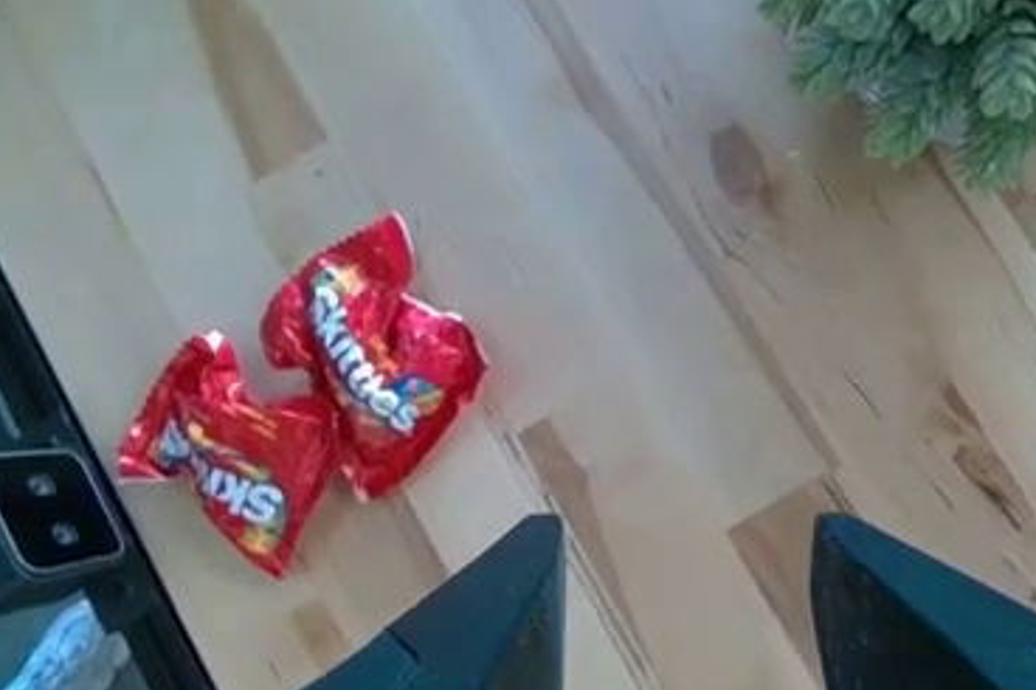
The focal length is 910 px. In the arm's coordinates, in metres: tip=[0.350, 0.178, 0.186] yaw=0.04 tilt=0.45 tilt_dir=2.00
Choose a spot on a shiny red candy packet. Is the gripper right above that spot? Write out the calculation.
Shiny red candy packet: pixel (249, 449)
Where the gripper would land: (756, 484)
Offset right in the image: about -0.165 m
Offset up in the image: about 0.012 m
Image right, in the arm's axes = (cos(yaw), sin(yaw)) = (cos(0.04), sin(0.04)) = (0.999, 0.040)
Image up, in the arm's axes = (-sin(yaw), cos(yaw)) = (-0.040, 0.999)
Move = offset right * image right + offset up * image up = -0.165 * (0.999, 0.040) + 0.012 * (-0.040, 0.999) = (-0.165, 0.005) m
Target = tip + move = (0.350, 0.178) + (-0.165, 0.005) = (0.185, 0.183) m
Length of the move = sqrt((-0.165)^2 + 0.005^2) = 0.165 m
Lined up (within 0.02 m)? 0.165 >= 0.02, so no
